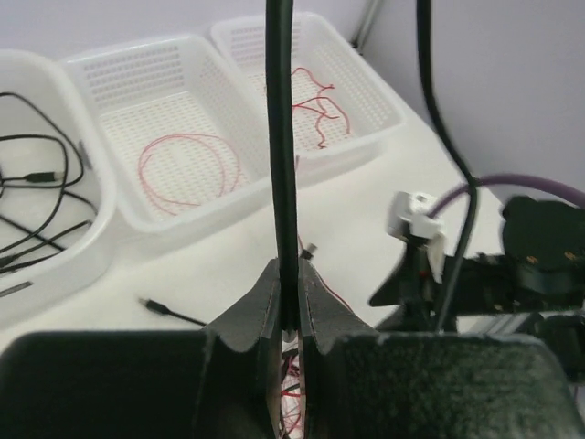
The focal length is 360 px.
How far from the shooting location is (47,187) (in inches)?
21.76

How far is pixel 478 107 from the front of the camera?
779 mm

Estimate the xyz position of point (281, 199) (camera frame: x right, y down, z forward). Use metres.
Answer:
(-0.004, -0.008, 0.108)

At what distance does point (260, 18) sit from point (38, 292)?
621 mm

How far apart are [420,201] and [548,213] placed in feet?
0.319

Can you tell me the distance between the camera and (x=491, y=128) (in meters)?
0.776

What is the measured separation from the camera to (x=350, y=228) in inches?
25.56

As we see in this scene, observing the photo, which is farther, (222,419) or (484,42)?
(484,42)

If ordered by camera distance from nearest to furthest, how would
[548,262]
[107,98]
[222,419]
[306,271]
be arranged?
[222,419], [306,271], [548,262], [107,98]

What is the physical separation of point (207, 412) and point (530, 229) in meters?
0.297

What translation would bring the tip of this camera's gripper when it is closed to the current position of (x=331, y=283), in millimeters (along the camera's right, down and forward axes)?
(62, 79, 440)

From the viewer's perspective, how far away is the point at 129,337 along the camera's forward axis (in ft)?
0.112

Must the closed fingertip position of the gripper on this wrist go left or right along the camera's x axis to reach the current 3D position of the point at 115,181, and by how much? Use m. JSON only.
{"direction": "left", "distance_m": 0.217}

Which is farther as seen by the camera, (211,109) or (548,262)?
(211,109)

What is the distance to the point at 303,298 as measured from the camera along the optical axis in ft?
0.327

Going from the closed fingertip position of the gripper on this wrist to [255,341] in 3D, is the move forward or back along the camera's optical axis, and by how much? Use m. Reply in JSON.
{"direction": "back", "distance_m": 0.083}

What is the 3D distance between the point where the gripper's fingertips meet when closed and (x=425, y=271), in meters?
0.224

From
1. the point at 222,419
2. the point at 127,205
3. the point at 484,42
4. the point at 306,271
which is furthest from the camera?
the point at 484,42

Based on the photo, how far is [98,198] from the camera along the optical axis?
1.856 ft

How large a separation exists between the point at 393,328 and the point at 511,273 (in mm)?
119

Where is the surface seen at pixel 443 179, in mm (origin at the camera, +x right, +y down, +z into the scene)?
(315, -96, 756)

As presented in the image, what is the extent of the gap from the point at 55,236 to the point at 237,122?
34.3 centimetres

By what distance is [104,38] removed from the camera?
22.69 inches

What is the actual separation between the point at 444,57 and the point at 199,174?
0.600 m

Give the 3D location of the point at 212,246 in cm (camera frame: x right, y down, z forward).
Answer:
(-13.2, 3.4, 57.5)

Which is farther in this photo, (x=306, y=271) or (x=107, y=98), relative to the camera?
(x=107, y=98)

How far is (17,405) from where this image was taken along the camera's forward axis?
0.099 feet
